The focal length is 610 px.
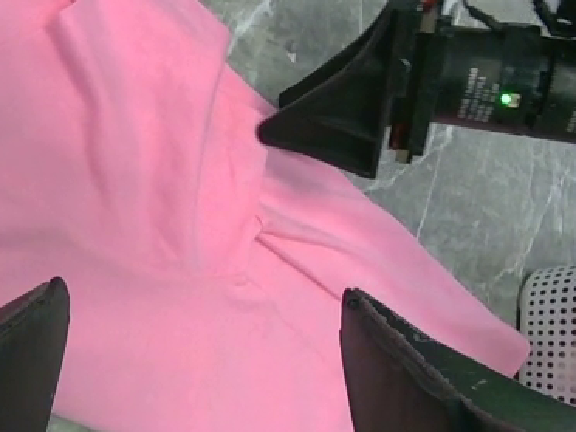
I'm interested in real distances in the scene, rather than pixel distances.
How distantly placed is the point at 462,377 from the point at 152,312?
27.5 cm

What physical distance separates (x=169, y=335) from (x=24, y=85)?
0.162 m

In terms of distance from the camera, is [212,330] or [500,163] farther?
[500,163]

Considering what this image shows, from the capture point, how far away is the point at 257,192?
407mm

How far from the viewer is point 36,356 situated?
120mm

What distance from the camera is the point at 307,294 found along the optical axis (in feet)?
1.467

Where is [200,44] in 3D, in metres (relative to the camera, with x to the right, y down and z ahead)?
(-0.053, -0.103, 0.362)

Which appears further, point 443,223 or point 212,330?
point 443,223

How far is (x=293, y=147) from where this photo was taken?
0.381 metres

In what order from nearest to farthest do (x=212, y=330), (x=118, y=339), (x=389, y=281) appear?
(x=118, y=339) < (x=212, y=330) < (x=389, y=281)

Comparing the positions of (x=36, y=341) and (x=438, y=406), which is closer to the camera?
(x=438, y=406)

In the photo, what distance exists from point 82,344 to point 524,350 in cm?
47.5

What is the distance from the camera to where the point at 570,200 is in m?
0.868

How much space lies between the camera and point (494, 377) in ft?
0.308

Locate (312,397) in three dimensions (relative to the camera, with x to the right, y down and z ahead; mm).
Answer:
(17, 133, 445)

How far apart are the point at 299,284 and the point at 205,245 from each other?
0.094 meters

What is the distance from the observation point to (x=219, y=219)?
15.20 inches

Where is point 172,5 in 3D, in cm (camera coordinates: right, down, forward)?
(-6.8, -12.4, 35.4)

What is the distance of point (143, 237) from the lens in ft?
1.128

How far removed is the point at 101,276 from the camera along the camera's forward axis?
322 millimetres

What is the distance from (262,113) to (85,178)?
0.437 ft

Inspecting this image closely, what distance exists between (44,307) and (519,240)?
0.687 metres

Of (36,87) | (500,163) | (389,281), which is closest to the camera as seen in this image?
(36,87)
